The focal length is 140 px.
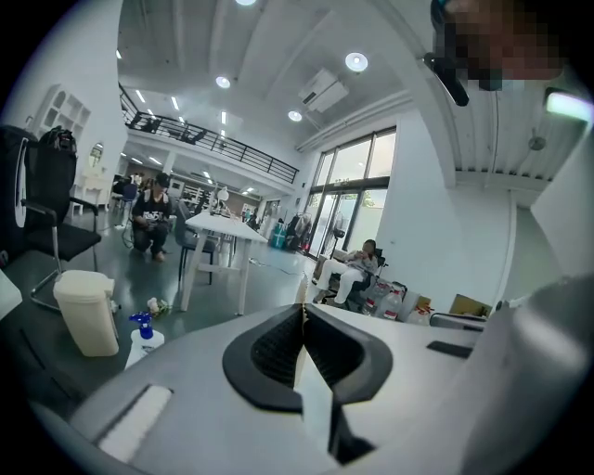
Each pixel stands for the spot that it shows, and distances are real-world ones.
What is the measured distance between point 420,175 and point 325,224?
286.6 cm

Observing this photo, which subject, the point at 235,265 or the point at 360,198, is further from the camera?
the point at 360,198

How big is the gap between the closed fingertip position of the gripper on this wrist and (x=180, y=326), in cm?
116.1

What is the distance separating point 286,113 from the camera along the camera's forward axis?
14.464 feet

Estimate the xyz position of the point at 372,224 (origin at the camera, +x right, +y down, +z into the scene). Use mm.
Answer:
(1722, -291, 3060)

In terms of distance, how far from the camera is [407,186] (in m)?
2.215

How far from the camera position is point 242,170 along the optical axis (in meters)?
4.766

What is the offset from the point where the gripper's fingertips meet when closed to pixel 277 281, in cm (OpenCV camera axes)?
(-33.0, 64.3, 198.4)

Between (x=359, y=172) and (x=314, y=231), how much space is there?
233.2cm

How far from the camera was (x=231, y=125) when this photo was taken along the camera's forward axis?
4.416 meters

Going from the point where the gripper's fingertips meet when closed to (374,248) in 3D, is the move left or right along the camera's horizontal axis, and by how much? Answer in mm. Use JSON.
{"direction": "right", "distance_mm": 1156}

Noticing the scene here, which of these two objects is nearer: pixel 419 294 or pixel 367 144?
pixel 419 294

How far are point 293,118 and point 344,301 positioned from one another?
5573 mm

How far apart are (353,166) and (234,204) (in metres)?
5.439

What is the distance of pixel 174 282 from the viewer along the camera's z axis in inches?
43.21

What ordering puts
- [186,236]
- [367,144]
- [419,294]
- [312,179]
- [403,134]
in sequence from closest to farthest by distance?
1. [186,236]
2. [419,294]
3. [403,134]
4. [367,144]
5. [312,179]

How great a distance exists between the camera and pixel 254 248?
362.3 cm

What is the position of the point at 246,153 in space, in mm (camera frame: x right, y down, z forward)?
(-2079, -3297, 4913)

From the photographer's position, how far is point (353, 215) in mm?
3526

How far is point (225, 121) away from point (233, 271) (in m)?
6.310

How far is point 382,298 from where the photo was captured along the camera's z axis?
5.285 ft

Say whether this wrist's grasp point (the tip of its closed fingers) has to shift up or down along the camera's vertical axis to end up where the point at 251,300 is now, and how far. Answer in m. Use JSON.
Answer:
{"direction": "down", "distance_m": 0.636}

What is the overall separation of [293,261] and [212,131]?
223.93 inches

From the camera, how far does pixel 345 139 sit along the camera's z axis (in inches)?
160.33

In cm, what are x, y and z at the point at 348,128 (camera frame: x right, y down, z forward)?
(159.5, -348.7, 373.5)

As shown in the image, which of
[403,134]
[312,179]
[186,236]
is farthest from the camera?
[312,179]
